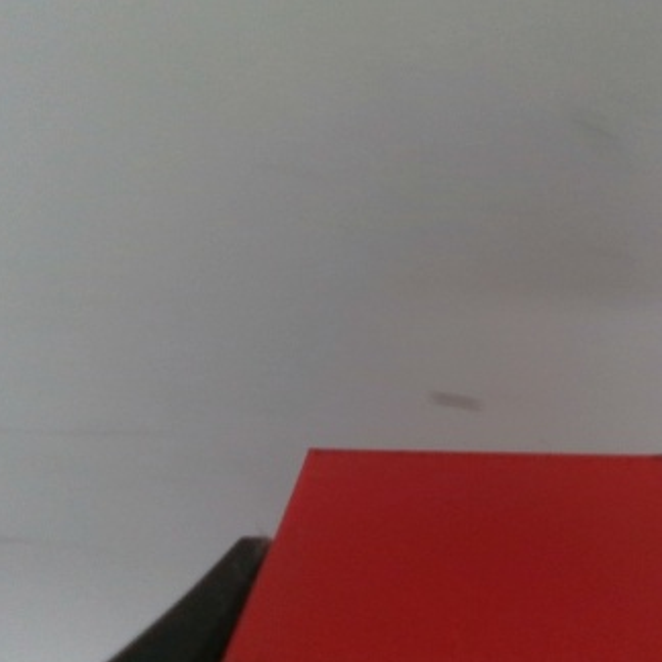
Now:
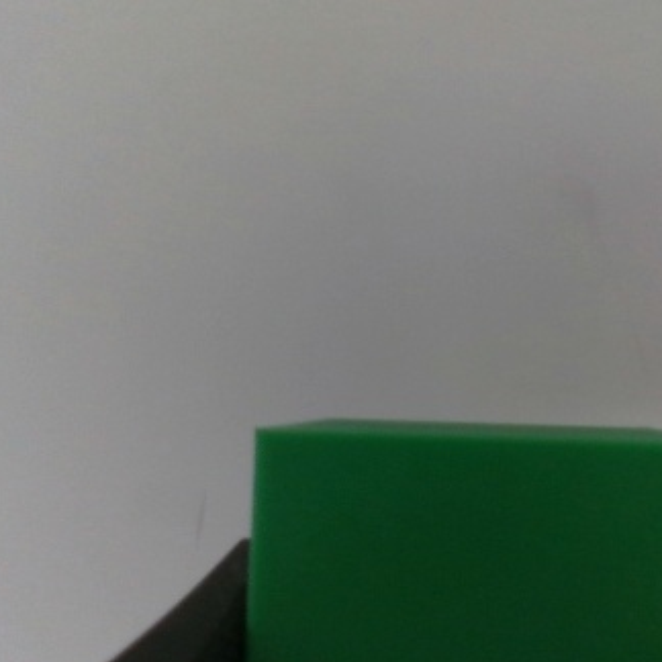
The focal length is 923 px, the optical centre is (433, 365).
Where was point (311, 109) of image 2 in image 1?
out of view
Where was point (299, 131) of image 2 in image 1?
out of view
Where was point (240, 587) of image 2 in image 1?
on the gripper
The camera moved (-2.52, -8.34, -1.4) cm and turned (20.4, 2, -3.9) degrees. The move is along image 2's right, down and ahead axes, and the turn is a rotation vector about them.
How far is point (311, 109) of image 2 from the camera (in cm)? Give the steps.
In image 1: out of view, so can't triangulate
Estimated depth ≈ 20.4 cm
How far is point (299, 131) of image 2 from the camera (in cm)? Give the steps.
In image 1: out of view, so can't triangulate
Estimated depth ≈ 20.4 cm
